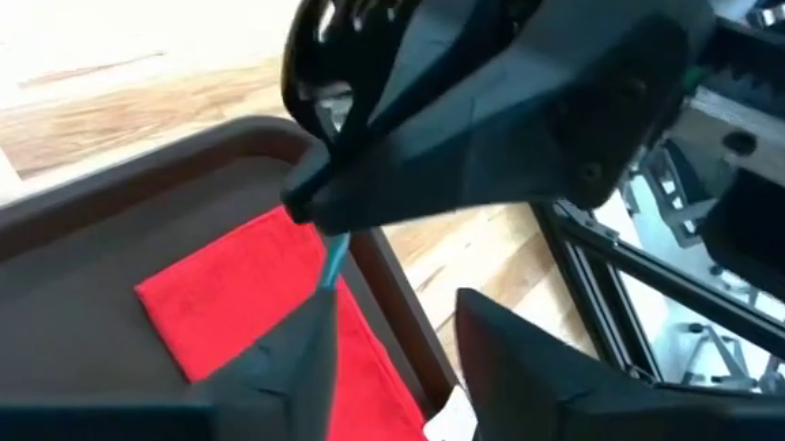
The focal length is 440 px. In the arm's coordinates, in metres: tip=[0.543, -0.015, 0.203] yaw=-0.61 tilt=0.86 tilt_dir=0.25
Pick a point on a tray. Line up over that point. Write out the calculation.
Tray: pixel (46, 313)
Where the gripper would land: (192, 335)
Error right in the image ~ -0.069 m
Error up in the image ~ 0.009 m
Image right, in the arm's axes = (cos(yaw), sin(yaw)) = (cos(-0.61), sin(-0.61)) = (0.820, -0.573)
Image up, in the arm's axes = (-sin(yaw), cos(yaw)) = (0.573, 0.820)
Move = error right * image right + error up * image up = -0.069 * (0.820, -0.573) + 0.009 * (0.573, 0.820) = (-0.051, 0.047) m
Goal = tip + move = (0.543, -0.015) + (-0.051, 0.047) = (0.492, 0.032) m
Distance to move = sqrt((-0.051)**2 + 0.047**2) = 0.069 m
Lined up already (within 0.02 m)? 0.069 >= 0.02, so no
